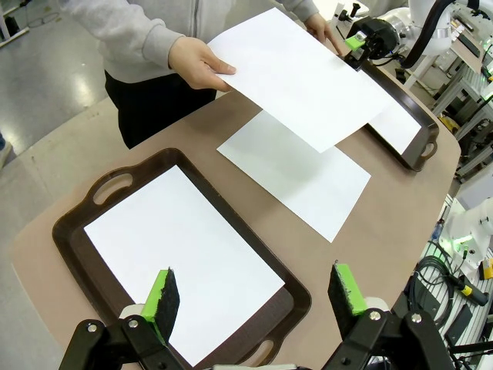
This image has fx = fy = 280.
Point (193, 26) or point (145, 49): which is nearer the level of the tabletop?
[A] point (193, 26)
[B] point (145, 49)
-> [A] point (193, 26)
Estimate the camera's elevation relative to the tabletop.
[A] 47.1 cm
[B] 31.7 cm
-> [A] 47.1 cm
